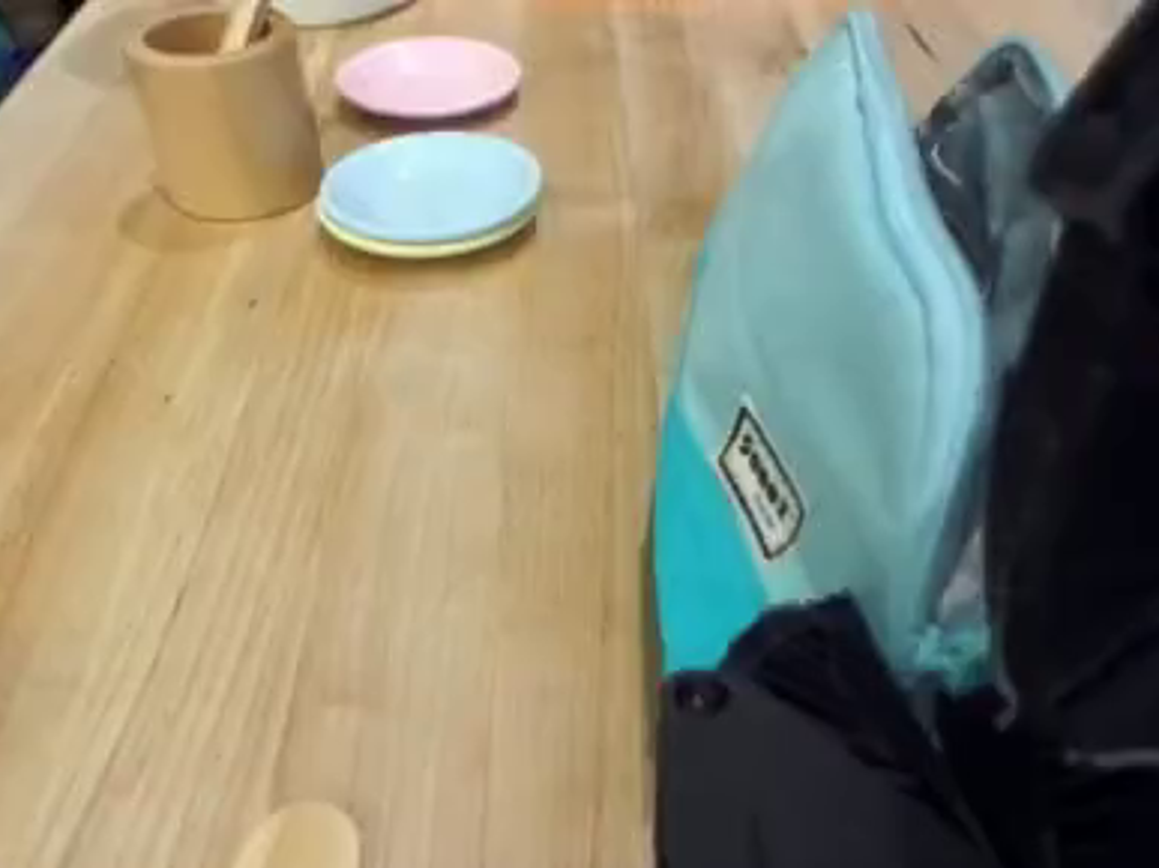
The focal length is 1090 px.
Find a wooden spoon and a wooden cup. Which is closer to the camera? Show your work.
Wooden spoon: at (300, 863), depth ≈ 21.5 cm
Wooden cup: at (226, 103), depth ≈ 37.3 cm
Comparison: 21.5 < 37.3
Closer: wooden spoon
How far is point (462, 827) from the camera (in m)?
0.226
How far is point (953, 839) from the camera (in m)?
0.108
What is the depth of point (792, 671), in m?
0.132
